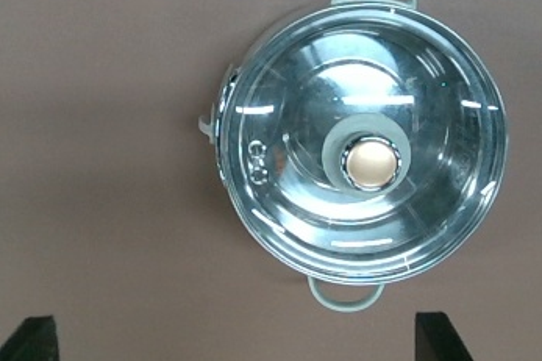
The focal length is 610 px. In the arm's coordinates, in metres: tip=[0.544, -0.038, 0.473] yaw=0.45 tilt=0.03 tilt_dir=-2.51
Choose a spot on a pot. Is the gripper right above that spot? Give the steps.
Pot: at (355, 128)
Going straight down, the gripper lands at: (274, 117)
Error right in the picture ≈ 0.067 m
Error up in the picture ≈ 0.000 m
Picture right, in the arm's axes = (cos(yaw), sin(yaw)) = (cos(0.45), sin(0.45)) = (0.900, 0.435)
Picture up, in the arm's axes = (-sin(yaw), cos(yaw)) = (-0.435, 0.900)
Move = error right · picture right + error up · picture up = 0.067 · (0.900, 0.435) + 0.000 · (-0.435, 0.900) = (0.060, 0.029) m
Goal = tip + move = (0.544, -0.038) + (0.060, 0.029) = (0.604, -0.009) m
Distance to move = √(0.060² + 0.029²) = 0.067 m
Lined up (within 0.02 m)? 0.067 ≥ 0.02, so no
